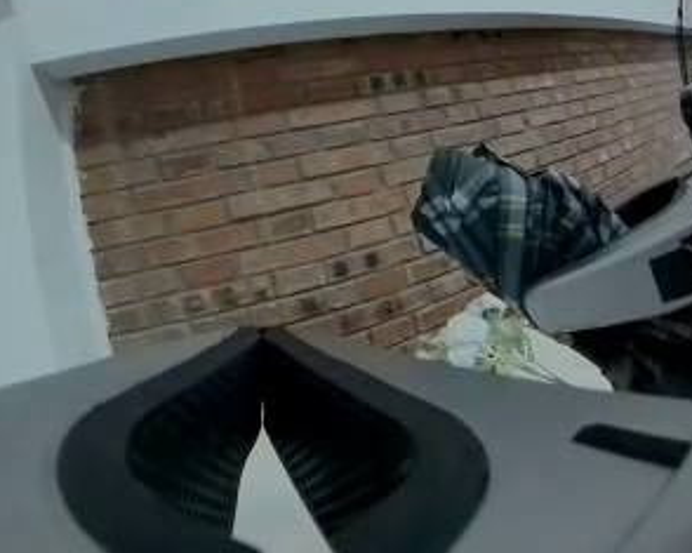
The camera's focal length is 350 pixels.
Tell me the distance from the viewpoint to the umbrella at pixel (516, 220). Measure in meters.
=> I'd estimate 0.172 m.
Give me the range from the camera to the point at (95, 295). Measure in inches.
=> It's about 24.2 in away.
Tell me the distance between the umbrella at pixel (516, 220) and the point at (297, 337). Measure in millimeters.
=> roughly 123 mm
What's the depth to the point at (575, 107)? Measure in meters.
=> That's 1.112 m.
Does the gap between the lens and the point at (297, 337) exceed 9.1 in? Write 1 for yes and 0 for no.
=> 0
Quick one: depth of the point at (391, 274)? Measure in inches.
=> About 34.2 in from the camera.
